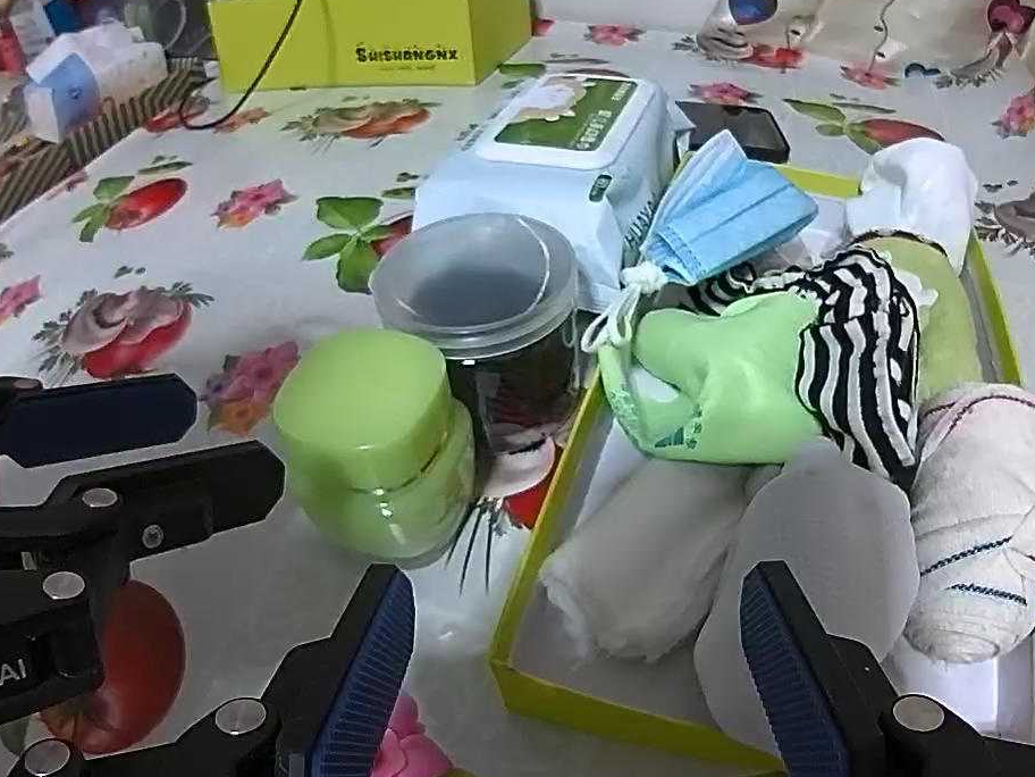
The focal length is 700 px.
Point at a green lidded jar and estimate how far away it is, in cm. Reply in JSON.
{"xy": [377, 443], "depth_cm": 17.7}
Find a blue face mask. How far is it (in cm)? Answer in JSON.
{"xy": [728, 216], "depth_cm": 25.3}
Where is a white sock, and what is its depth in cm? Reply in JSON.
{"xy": [983, 520], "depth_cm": 16.1}
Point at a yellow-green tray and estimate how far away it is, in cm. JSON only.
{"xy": [527, 685], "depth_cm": 16.6}
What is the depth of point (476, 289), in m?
0.234
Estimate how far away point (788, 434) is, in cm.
20.4
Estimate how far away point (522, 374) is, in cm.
22.8
